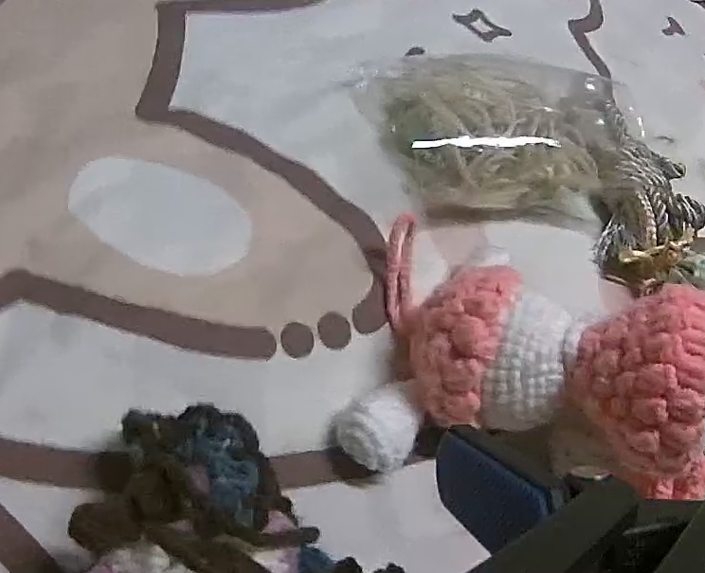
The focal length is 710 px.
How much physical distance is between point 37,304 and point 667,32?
0.475 metres

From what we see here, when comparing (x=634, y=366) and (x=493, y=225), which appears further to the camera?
(x=493, y=225)

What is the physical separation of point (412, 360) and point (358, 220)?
0.065m

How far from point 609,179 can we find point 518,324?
0.459 feet

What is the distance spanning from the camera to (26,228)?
21.5 centimetres

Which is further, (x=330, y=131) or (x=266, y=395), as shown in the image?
(x=330, y=131)

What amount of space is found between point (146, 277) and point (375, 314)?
8.0 cm

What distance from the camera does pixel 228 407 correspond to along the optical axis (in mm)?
210

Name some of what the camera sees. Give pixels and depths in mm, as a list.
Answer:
- cartoon bear blanket (36, 182): 225 mm
- dark yarn scrunchie (197, 513): 152 mm

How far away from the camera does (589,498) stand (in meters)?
0.095

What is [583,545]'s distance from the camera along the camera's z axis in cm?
8.3

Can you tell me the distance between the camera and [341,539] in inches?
8.07

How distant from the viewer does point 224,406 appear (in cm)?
21.0

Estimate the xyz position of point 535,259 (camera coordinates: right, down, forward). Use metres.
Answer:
(0.078, -0.011, 0.294)

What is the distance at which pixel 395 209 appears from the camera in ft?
0.911

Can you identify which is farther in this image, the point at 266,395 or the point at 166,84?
the point at 166,84

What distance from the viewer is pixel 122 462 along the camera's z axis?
0.190 meters

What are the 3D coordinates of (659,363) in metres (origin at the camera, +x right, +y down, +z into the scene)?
(0.086, 0.021, 0.182)
